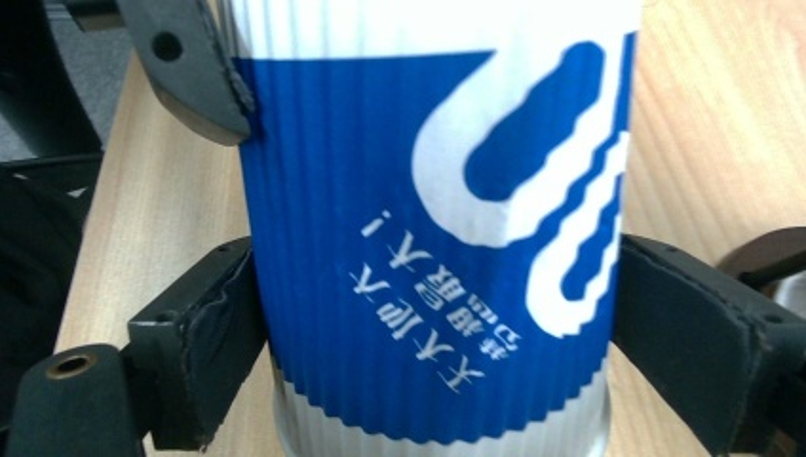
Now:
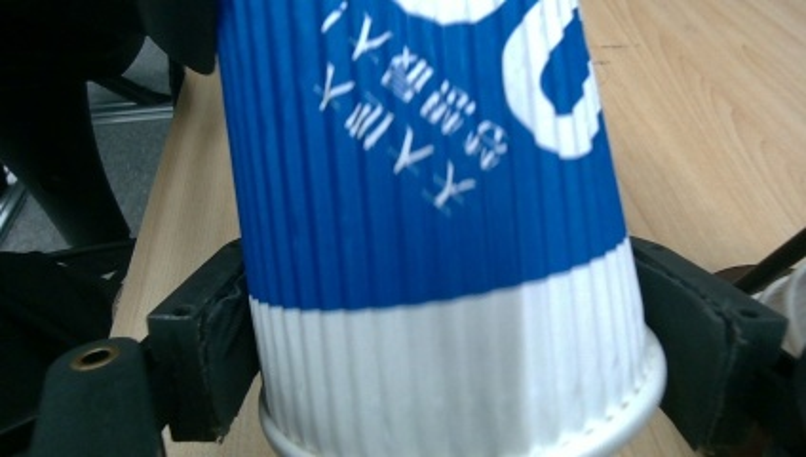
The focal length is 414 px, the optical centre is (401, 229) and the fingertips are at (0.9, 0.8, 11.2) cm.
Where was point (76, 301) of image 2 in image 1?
[40, 221]
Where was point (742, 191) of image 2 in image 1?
[799, 142]
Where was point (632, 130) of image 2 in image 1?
[682, 63]
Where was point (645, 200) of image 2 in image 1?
[691, 146]
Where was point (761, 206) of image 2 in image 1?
out of view
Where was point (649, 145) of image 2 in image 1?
[699, 82]
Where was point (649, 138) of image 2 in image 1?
[699, 73]
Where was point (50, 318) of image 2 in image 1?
[9, 239]
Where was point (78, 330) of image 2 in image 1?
[43, 250]
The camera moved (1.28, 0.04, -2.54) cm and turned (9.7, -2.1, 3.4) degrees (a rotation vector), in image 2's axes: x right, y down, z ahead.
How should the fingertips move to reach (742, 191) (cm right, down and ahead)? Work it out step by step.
Match in image 1: (799, 142)
Lens distortion: small
Corrected for the turn = (799, 142) rotated by (-9.7, 2.1, -3.4) degrees = (814, 188)
Shift in x = 814 - 742 = 72 px
Pixels from centre = 814 - 401 = 413 px
Depth = (focal length × move right - pixels from centre × move ahead) / shift = (414 × 1.28 - 413 × (-2.54)) / 72 = (529.92 - (-1049.02)) / 72 = 1578.94 / 72 = 21.9 cm
Right of the camera ≈ 18.3 cm
Down from the camera ≈ -2.0 cm
From the fingertips = (right, down, depth) - fingertips = (18.3, -2.0, 21.9) - (0.9, 0.8, 11.2) = (17.4, -2.8, 10.7) cm
Would the fingertips close on that exact spot? no
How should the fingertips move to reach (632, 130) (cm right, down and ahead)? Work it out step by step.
Match in image 1: (682, 63)
Lens distortion: small
Corrected for the turn = (682, 63) rotated by (-9.7, 2.1, -3.4) degrees = (680, 121)
Shift in x = 680 - 632 = 48 px
Pixels from centre = 680 - 401 = 279 px
Depth = (focal length × move right - pixels from centre × move ahead) / shift = (414 × 1.28 - 279 × (-2.54)) / 48 = (529.92 - (-708.66)) / 48 = 1238.58 / 48 = 25.8 cm
Right of the camera = (x - centre x) × depth / focal length = (632 - 401) × 25.8 / 414 = 14.4 cm
Down from the camera = (y - centre y) × depth / focal length = (130 - 229) × 25.8 / 414 = -6.2 cm
From the fingertips = (right, down, depth) - fingertips = (14.4, -6.2, 25.8) - (0.9, 0.8, 11.2) = (13.5, -7.0, 14.6) cm
Would the fingertips close on that exact spot? no
